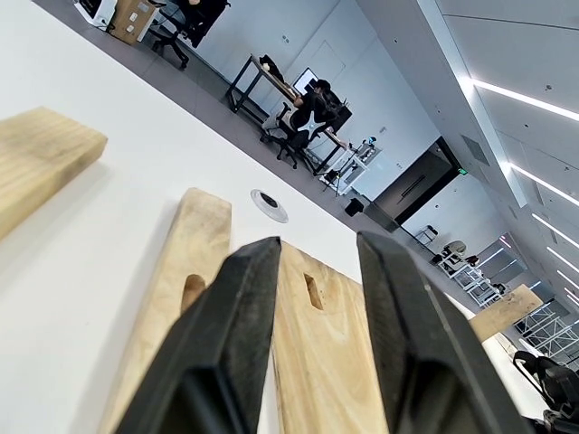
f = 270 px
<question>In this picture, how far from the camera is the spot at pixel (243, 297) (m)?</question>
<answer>roughly 0.06 m</answer>
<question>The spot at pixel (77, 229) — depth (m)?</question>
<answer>roughly 0.16 m</answer>
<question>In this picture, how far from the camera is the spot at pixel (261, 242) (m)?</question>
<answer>roughly 0.09 m</answer>
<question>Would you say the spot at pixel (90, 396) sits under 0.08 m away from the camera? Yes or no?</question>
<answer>no</answer>
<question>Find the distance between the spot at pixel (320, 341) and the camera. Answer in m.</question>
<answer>roughly 0.20 m</answer>
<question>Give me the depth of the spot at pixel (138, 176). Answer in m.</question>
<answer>roughly 0.24 m</answer>
